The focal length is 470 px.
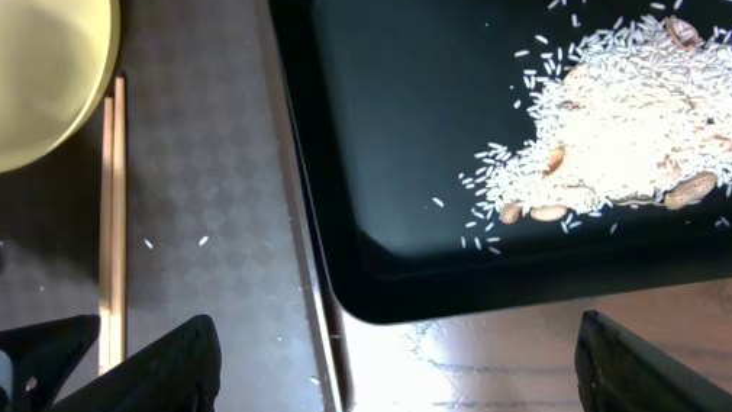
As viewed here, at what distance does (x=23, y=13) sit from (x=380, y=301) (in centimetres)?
26.3

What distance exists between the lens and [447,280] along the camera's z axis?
0.263 meters

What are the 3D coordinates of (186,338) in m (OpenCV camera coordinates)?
(-0.032, 0.023, 0.085)

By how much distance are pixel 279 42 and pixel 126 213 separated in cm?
14.8

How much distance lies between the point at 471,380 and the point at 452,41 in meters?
0.194

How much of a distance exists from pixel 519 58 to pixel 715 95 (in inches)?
3.89

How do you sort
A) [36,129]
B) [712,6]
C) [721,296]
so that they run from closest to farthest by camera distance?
[712,6] < [721,296] < [36,129]

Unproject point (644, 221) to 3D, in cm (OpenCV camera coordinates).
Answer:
(14.8, 0.8, 24.2)

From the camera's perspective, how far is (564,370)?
0.270m

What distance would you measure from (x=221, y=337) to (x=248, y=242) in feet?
0.210

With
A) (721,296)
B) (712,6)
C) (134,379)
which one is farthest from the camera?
(721,296)

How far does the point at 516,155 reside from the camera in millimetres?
246

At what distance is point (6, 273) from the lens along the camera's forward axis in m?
0.312

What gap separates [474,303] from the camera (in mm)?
235

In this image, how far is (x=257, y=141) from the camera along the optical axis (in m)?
0.268

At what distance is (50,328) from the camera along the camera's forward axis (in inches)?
9.64

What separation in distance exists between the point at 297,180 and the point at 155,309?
0.410 ft

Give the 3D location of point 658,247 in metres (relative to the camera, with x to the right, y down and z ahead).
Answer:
(0.155, 0.022, 0.242)

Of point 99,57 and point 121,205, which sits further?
point 121,205

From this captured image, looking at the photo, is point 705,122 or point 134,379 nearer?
point 134,379

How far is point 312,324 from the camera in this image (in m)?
0.285

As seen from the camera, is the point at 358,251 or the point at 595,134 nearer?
the point at 595,134

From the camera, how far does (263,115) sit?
0.866 feet
